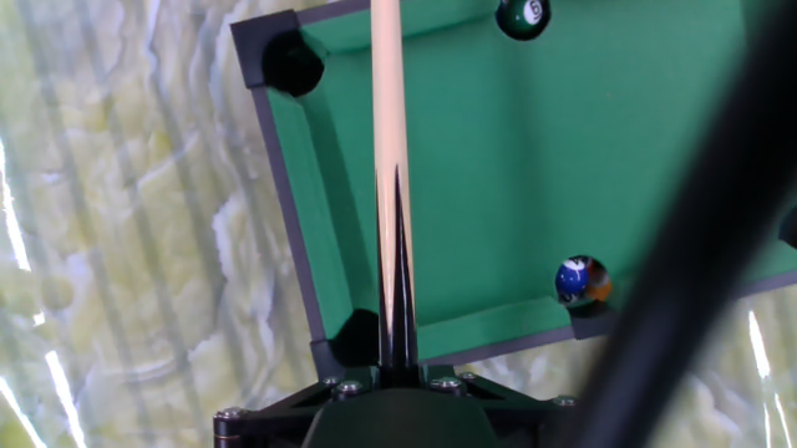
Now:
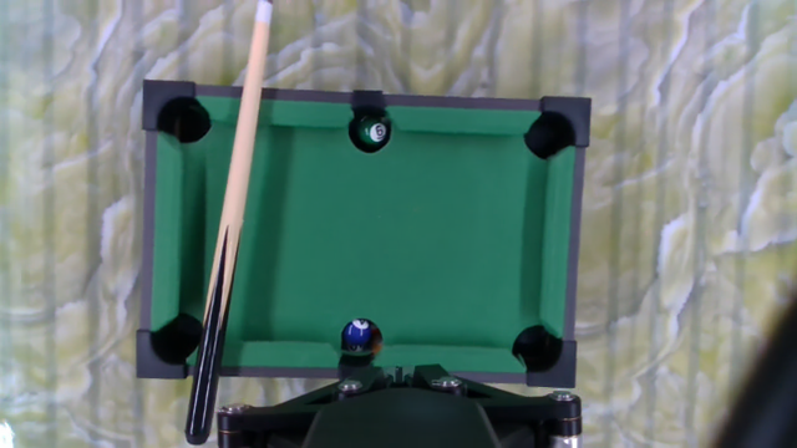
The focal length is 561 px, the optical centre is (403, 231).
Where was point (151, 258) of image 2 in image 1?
[302, 247]
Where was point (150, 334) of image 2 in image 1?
[327, 342]
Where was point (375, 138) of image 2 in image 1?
[531, 19]
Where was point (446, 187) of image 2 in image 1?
[641, 55]
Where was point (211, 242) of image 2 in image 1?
[363, 208]
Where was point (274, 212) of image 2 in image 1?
[431, 150]
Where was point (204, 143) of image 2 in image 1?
[323, 90]
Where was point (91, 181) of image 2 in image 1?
[186, 187]
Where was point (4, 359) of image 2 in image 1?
[142, 429]
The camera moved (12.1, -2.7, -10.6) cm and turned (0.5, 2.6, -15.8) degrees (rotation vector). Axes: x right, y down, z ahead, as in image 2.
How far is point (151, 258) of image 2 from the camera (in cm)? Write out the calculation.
In image 1: (302, 247)
Lens distortion: small
Without the rotation = (302, 247) rotated by (-0.5, -2.6, 15.8) degrees = (275, 220)
Shift in x = 275 − 151 = 124 px
Pixels from centre = 275 − 403 = -128 px
Depth = (focal length × move right − pixels from centre × move ahead) / shift = (561 × 12.1 − (-128) × (-10.6)) / 124 = (6788.1 − 1356.8) / 124 = 5431.3 / 124 = 43.8 cm
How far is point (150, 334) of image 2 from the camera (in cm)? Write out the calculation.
In image 1: (327, 342)
Lens distortion: small
Without the rotation = (327, 342) rotated by (-0.5, -2.6, 15.8) degrees = (273, 319)
Shift in x = 273 − 150 = 123 px
Pixels from centre = 273 − 403 = -130 px
Depth = (focal length × move right − pixels from centre × move ahead) / shift = (561 × 12.1 − (-130) × (-10.6)) / 123 = (6788.1 − 1378) / 123 = 5410.1 / 123 = 44.0 cm
